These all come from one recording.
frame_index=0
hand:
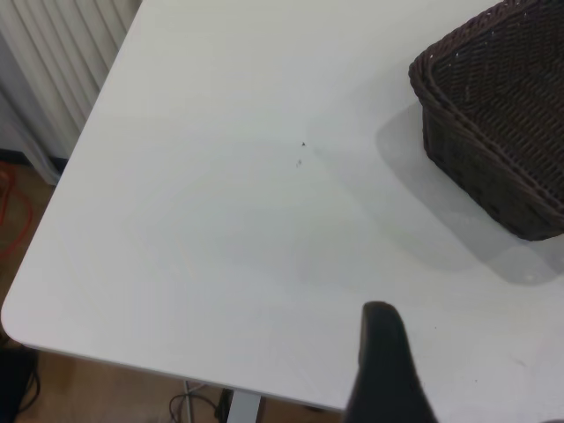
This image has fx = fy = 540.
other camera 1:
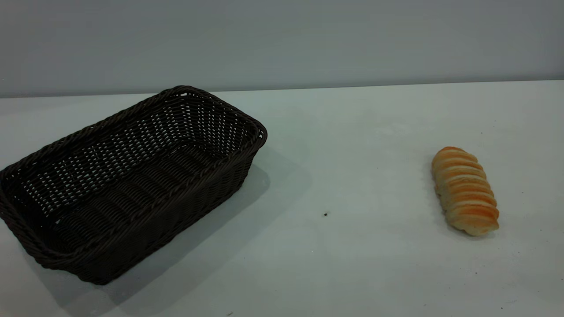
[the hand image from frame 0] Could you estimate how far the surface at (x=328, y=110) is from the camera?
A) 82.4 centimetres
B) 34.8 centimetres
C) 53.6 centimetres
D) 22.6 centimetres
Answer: C
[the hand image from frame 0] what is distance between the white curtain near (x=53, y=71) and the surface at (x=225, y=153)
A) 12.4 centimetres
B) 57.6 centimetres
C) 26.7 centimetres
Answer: B
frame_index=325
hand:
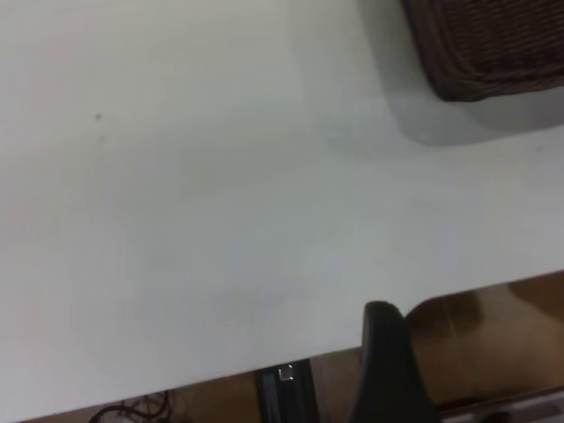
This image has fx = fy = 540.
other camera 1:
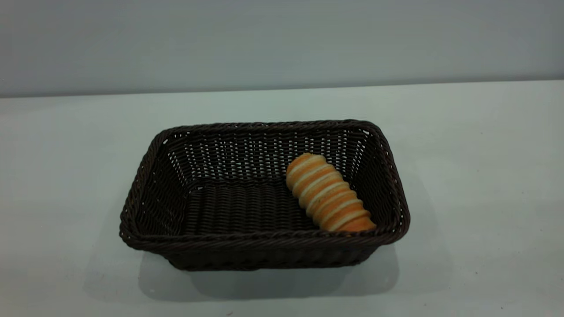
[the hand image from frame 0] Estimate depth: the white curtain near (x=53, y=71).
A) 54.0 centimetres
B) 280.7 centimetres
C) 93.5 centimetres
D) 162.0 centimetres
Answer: C
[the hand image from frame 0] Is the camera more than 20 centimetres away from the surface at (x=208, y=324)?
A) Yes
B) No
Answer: A
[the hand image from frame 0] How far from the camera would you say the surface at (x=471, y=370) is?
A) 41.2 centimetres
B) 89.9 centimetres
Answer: A
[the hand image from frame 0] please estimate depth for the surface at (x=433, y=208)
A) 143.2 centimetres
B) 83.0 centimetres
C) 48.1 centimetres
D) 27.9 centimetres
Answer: C
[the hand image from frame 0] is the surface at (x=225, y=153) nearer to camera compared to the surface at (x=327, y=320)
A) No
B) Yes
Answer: A
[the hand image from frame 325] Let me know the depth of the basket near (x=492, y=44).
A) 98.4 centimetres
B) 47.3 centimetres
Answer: B
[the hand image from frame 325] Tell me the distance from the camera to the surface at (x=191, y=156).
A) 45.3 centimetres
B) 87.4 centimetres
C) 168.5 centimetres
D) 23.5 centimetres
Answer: A
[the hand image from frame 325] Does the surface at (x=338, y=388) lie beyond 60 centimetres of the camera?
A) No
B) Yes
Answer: B
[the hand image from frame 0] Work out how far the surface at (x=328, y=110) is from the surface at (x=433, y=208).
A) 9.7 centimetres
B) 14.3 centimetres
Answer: B
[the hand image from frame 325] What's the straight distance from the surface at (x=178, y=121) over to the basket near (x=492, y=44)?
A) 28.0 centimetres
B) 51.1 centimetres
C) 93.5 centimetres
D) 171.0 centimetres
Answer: A
